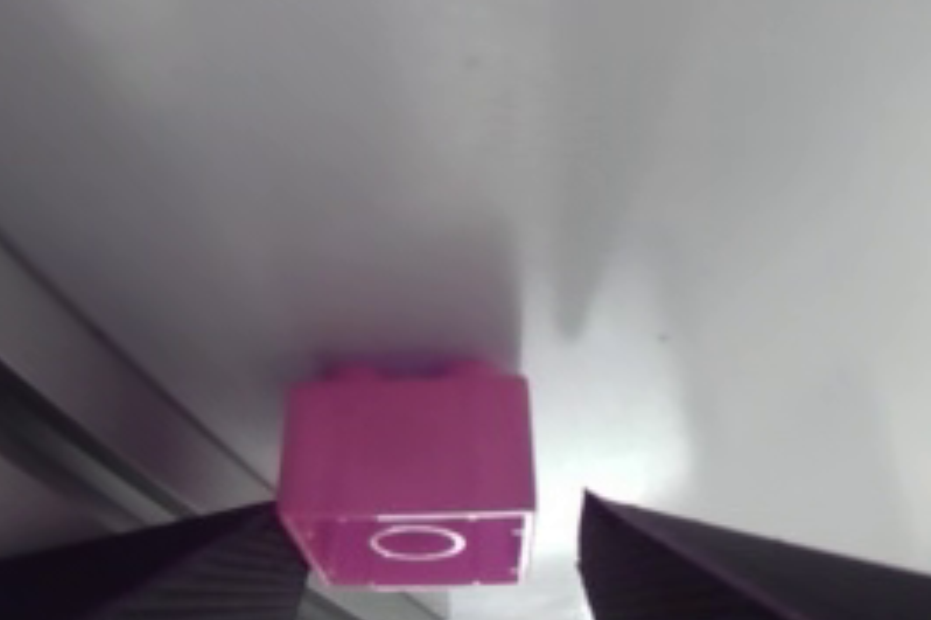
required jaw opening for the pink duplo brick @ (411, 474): 1.4 in.
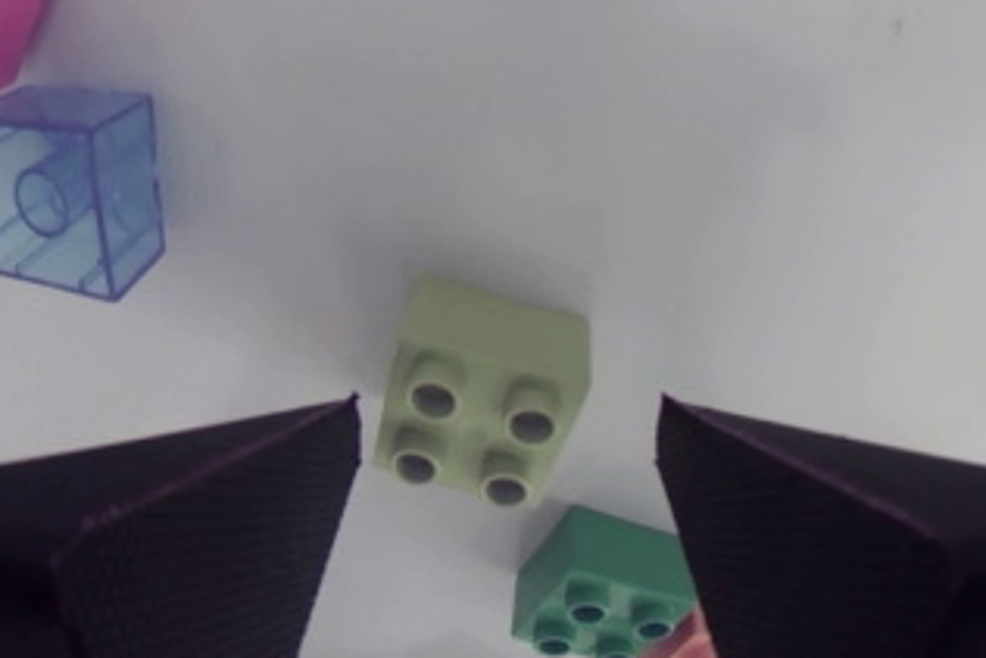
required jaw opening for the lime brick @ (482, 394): 1.2 in.
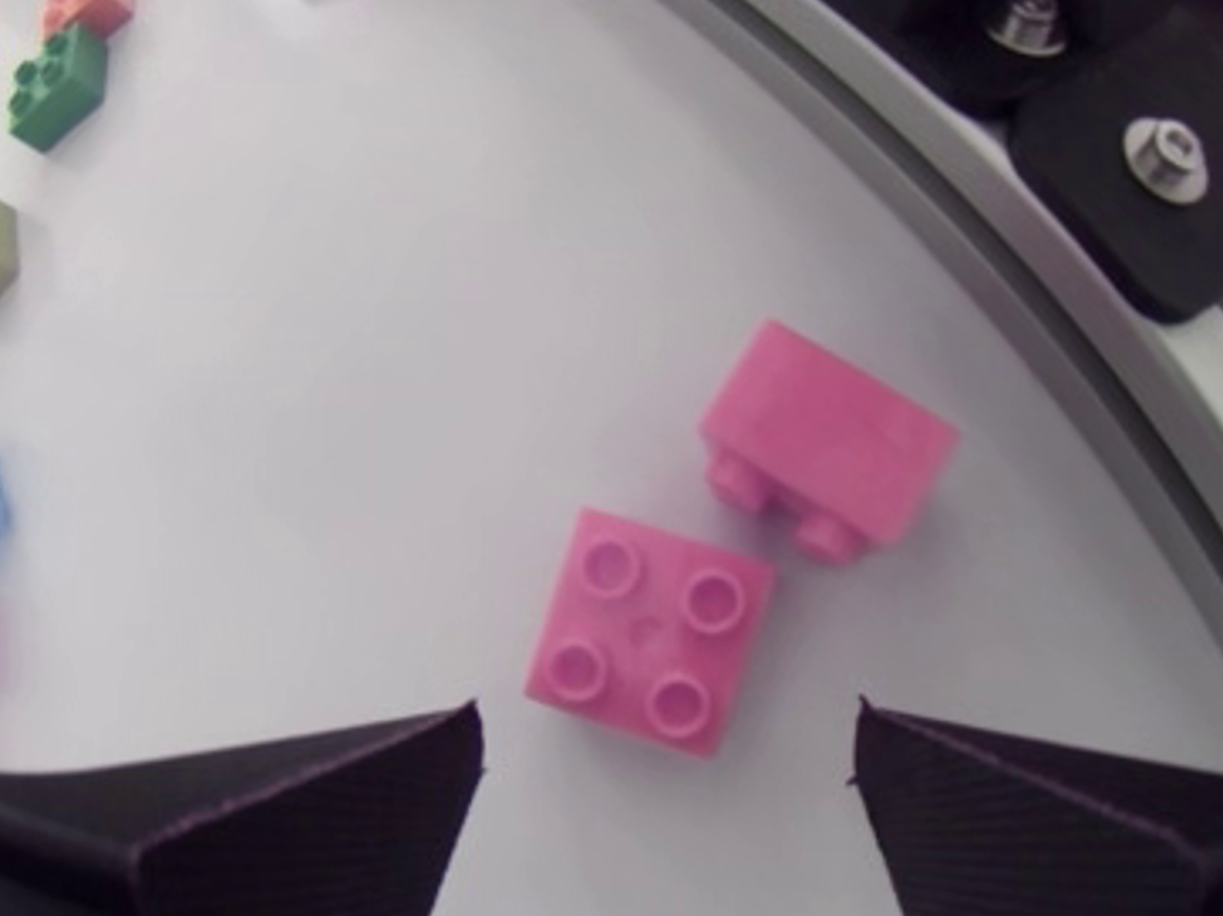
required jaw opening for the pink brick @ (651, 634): 1.2 in.
